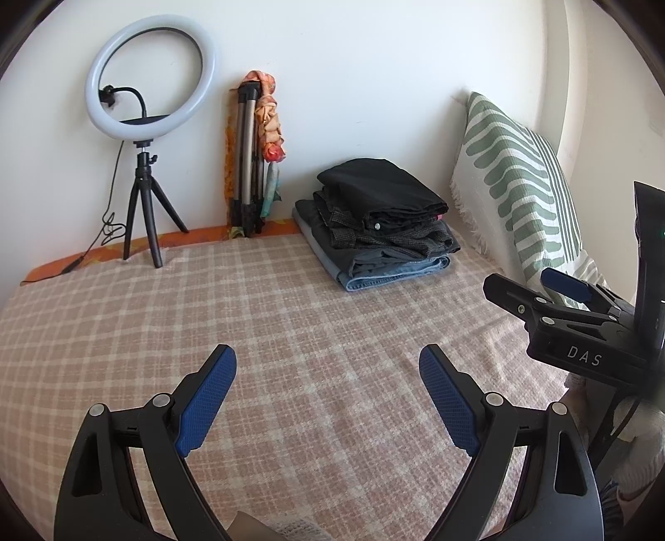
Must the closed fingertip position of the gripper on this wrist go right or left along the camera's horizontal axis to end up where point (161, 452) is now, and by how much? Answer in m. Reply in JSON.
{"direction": "left", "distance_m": 0.043}

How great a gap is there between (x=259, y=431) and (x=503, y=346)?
35.1 cm

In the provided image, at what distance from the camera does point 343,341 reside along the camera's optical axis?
0.304m

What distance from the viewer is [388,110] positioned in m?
0.496

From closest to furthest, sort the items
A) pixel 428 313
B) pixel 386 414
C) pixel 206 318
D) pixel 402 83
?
pixel 386 414
pixel 206 318
pixel 428 313
pixel 402 83

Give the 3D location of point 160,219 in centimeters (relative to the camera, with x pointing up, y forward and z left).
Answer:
(12.2, 45.6, 36.0)

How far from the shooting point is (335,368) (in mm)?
270

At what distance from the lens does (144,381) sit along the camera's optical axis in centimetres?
21.2

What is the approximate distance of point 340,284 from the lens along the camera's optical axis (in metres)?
0.397

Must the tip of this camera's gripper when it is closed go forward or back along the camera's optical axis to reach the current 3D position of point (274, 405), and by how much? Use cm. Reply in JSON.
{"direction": "forward", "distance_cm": 9.4}

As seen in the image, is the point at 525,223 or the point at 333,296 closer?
the point at 333,296

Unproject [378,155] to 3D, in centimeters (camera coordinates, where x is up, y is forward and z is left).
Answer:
(28.9, 56.2, -12.1)

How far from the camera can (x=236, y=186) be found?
1.481ft

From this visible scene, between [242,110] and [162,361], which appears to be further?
[242,110]

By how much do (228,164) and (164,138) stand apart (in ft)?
0.488

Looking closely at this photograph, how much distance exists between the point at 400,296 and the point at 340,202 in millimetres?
179

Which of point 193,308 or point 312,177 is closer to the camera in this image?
point 193,308

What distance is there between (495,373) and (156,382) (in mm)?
416

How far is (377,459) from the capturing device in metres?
0.187

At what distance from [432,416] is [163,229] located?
59.1cm

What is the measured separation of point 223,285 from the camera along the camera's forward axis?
361 millimetres

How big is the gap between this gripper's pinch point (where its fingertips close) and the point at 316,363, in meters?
0.157

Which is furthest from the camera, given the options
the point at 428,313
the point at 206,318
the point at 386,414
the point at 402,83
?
the point at 402,83

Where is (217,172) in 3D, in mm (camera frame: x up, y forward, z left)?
(210, 455, 224)

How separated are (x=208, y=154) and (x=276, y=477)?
524 millimetres

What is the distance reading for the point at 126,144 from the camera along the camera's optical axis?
0.334 metres

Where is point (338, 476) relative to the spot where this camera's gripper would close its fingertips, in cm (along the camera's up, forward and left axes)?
(-14.0, 4.2, -1.0)
